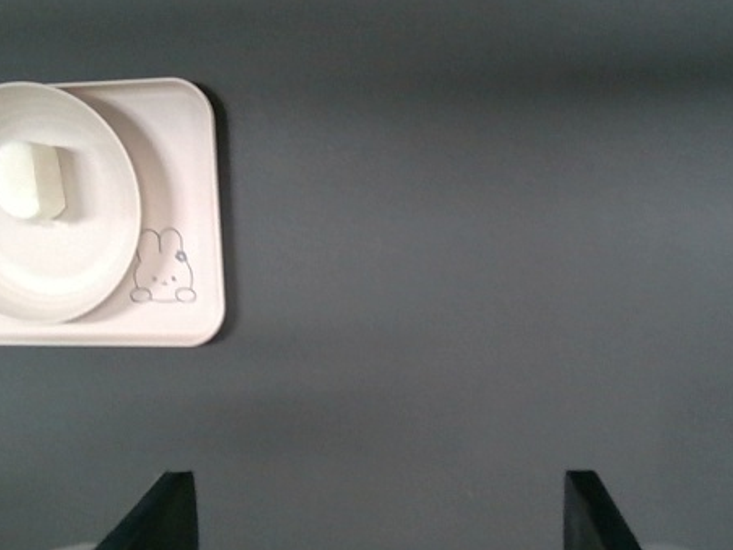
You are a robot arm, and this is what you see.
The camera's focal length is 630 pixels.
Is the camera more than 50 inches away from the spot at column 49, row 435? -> No.
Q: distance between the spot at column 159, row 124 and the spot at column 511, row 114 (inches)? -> 11.3 inches.
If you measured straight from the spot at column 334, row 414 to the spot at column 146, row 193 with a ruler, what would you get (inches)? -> 9.7 inches.
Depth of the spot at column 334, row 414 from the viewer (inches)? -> 21.3 inches.
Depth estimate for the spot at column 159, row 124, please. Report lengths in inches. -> 20.9 inches.
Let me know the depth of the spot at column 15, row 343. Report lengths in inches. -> 23.1 inches.
